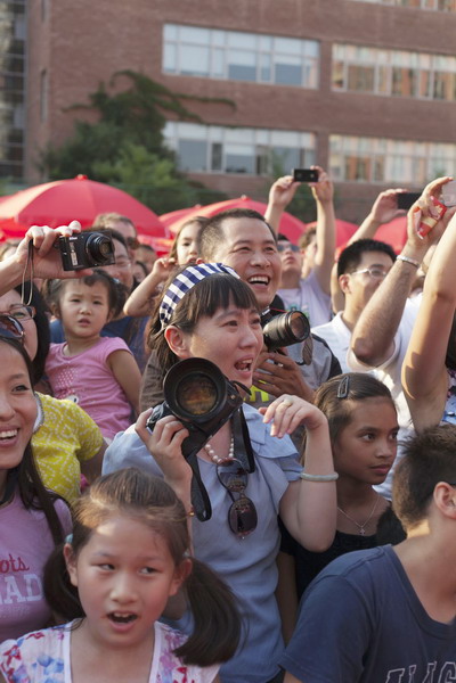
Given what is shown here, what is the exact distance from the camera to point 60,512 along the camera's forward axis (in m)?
2.50

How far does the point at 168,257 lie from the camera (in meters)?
4.49

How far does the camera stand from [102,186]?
8.49 m

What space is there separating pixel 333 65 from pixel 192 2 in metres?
5.38

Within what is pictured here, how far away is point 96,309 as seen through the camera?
443 cm

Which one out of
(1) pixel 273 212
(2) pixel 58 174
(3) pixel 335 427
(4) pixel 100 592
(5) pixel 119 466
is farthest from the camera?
(2) pixel 58 174

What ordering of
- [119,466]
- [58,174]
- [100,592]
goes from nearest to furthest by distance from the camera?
[100,592]
[119,466]
[58,174]

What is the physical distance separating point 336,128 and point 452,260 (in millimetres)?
30313

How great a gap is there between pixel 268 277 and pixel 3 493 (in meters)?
1.32

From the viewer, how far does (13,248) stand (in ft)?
14.2

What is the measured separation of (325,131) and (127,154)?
311 inches

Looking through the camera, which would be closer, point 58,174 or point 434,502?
point 434,502

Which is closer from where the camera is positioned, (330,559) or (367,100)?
(330,559)

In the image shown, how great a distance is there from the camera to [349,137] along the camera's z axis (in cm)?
3238

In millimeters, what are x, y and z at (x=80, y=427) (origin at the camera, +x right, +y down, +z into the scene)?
(-468, 273, 2943)

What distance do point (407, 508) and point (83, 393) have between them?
2.19 meters

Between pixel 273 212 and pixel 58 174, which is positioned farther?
pixel 58 174

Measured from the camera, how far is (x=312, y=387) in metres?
3.53

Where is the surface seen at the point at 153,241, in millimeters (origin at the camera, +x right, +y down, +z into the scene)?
(-743, -993, 9242)

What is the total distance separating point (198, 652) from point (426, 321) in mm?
1197

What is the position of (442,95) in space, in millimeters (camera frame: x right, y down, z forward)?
(7789, -8946, 33656)

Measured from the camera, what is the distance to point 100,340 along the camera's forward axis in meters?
4.44

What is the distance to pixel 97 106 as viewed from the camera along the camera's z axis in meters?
29.8
